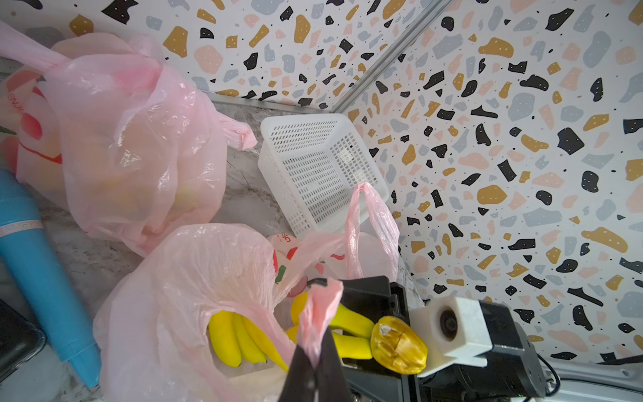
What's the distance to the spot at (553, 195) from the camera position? 22.0 inches
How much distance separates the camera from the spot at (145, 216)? 9.2 inches
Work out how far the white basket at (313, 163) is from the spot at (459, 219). 18.8 inches
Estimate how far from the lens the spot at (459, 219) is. 27.3 inches
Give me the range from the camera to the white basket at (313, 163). 25.0 inches
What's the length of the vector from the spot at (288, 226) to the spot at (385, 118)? 20.2 inches
